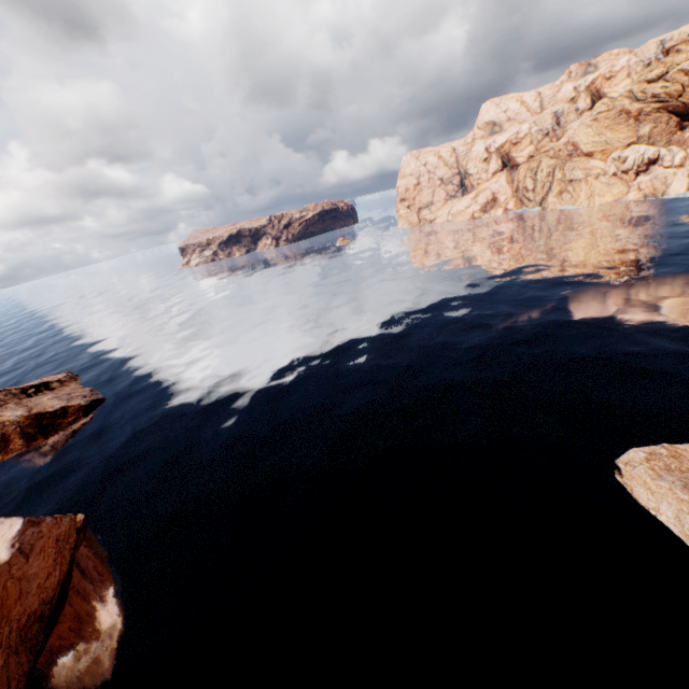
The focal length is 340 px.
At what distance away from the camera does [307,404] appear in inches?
1690

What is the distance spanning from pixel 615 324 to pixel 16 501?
7392 centimetres

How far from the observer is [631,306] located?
1859 inches

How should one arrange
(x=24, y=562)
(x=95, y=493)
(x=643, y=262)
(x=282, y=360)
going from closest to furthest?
1. (x=24, y=562)
2. (x=95, y=493)
3. (x=282, y=360)
4. (x=643, y=262)

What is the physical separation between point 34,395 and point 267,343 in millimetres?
38041

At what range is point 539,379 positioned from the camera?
123 feet

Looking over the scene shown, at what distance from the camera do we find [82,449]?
44.8 m

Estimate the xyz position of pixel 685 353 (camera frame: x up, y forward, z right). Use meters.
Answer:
(-0.96, 36.09, 35.70)

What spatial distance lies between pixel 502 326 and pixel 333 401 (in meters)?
27.1

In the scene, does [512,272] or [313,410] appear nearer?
[313,410]

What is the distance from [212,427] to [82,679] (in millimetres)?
23880

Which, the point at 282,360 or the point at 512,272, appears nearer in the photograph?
the point at 282,360

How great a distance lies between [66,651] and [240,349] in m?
45.3

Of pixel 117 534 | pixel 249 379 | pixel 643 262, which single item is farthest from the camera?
pixel 643 262

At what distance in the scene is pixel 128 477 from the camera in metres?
37.7

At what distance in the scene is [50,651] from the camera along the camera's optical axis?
23.1 meters

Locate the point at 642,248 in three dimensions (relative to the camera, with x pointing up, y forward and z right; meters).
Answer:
(18.34, 65.56, 56.65)

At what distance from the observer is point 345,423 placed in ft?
124

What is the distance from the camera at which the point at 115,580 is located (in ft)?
87.9

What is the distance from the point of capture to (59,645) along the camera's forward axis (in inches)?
920

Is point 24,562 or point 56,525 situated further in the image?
point 56,525

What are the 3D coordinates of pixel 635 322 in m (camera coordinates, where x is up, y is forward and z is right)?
(2.78, 43.44, 36.72)

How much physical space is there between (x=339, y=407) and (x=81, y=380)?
187ft
